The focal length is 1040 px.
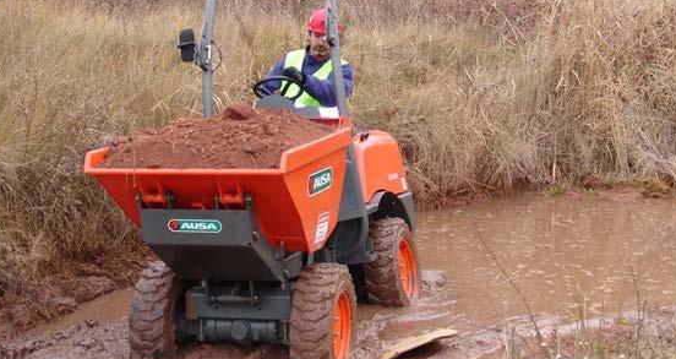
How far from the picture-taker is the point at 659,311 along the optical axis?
5598 mm

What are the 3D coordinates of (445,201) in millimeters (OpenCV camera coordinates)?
(965, 199, 9344)

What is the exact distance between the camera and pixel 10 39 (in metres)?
7.66

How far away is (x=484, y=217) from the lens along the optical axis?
8.93m

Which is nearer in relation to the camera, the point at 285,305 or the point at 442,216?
the point at 285,305

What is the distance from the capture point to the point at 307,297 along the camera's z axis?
4730 mm

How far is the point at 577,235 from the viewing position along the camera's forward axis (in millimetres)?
8185

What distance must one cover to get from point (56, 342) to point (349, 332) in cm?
159

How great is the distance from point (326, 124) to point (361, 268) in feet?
3.73

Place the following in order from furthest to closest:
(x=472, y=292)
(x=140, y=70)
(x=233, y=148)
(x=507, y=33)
(x=507, y=33)
(x=140, y=70)
(x=472, y=292)
(x=233, y=148)

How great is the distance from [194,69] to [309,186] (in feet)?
15.0

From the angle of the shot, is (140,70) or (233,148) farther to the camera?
(140,70)

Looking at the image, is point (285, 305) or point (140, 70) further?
point (140, 70)

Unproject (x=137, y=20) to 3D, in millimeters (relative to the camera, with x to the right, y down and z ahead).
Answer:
(-1873, -1490, 9668)

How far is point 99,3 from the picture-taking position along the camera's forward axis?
1100 centimetres

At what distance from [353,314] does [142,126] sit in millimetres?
3030

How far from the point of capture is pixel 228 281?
4869mm

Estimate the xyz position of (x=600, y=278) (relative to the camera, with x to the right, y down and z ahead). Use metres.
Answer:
(1.72, 0.65, 6.81)

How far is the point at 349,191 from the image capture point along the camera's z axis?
535 cm

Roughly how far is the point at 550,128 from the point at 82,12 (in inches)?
179

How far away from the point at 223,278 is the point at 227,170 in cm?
72

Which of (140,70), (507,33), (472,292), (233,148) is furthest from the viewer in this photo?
(507,33)

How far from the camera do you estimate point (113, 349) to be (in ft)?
17.2
